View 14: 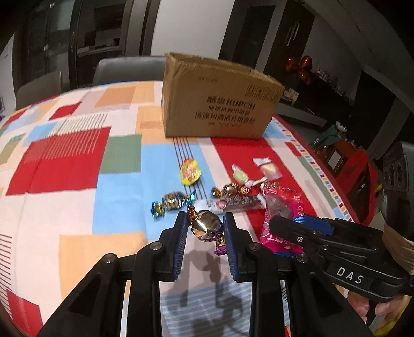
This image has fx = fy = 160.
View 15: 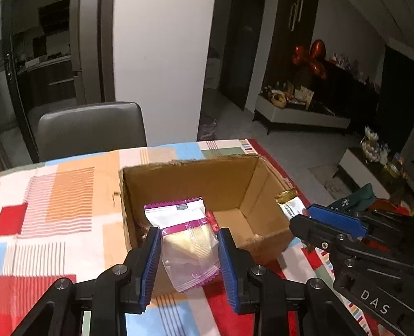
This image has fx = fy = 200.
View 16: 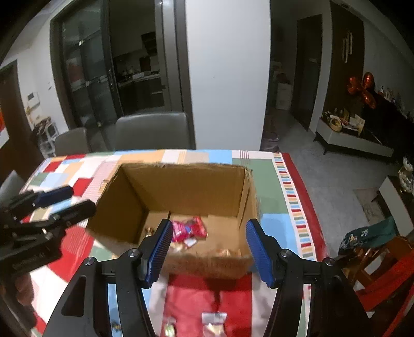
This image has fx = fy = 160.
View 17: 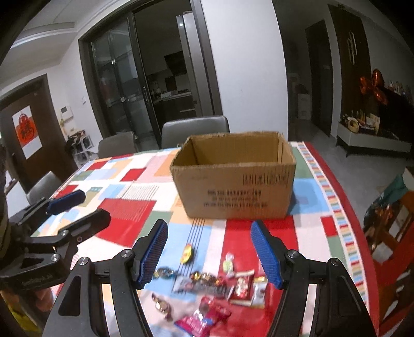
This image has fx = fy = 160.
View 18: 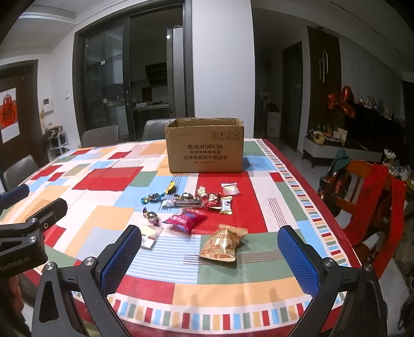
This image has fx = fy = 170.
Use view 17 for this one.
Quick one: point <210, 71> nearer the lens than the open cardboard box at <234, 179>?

No

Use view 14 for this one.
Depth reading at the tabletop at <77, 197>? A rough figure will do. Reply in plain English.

Somewhere near 18 centimeters.

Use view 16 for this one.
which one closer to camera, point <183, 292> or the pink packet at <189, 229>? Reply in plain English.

Point <183, 292>, it seems.

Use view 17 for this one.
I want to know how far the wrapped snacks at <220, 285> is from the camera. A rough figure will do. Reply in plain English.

23 centimeters or so.

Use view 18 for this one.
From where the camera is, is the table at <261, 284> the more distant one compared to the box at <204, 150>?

No

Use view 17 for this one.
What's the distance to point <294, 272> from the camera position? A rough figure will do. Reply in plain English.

Roughly 6 centimeters.

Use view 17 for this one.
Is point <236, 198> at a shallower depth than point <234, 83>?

Yes

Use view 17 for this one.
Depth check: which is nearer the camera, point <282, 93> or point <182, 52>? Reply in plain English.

I'd say point <282, 93>.

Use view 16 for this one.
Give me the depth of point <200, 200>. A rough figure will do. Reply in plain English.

It's about 31 centimeters away.

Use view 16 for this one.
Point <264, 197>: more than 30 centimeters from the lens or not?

Yes

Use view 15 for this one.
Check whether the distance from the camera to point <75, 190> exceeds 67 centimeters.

No

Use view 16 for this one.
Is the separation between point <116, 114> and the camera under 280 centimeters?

Yes

